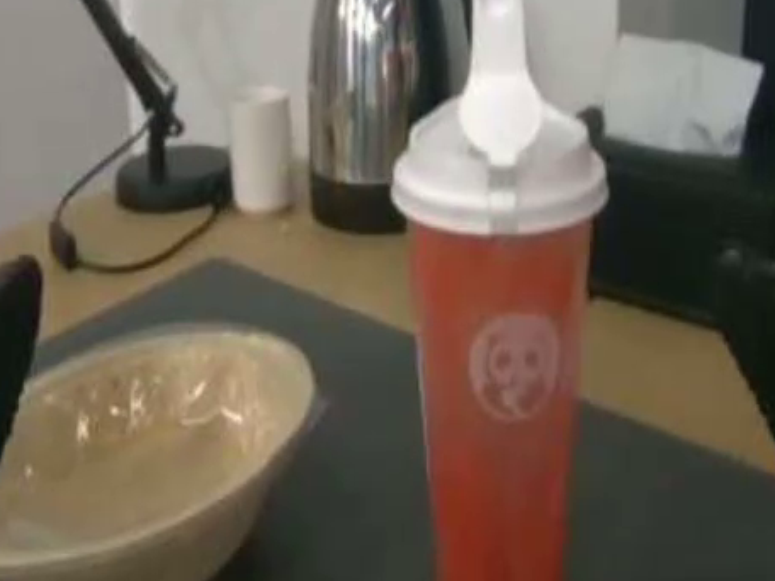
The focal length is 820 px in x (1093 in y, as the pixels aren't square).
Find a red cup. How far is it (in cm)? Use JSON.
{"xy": [500, 294], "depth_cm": 32.4}
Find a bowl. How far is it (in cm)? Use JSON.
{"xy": [148, 447], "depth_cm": 49.3}
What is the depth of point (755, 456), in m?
0.51
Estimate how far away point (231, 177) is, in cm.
99.6
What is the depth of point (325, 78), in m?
0.86
